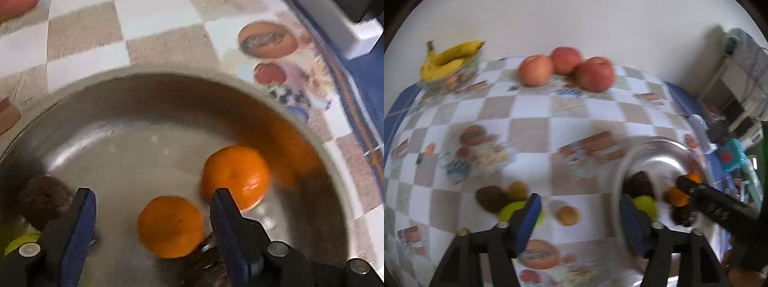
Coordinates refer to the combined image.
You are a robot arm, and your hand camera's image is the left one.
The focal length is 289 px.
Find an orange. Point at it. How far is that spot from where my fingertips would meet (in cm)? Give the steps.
Where the fingertips would meet: at (153, 201), depth ≈ 12.9 cm
Orange: at (170, 226), depth ≈ 14.3 cm
Forward = object depth − fingertip depth = 14.3 − 12.9 = 1.4 cm
Right of the fingertips ≈ 0.9 cm
Down from the fingertips ≈ 1.8 cm
Distance = √(forward² + right² + down²) = √(1.4² + 0.9² + 1.8²) = 2.5 cm
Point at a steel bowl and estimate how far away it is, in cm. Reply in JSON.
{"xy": [246, 100], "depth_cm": 17.2}
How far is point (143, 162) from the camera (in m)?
0.189
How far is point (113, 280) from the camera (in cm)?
15.9
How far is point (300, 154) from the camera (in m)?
0.158
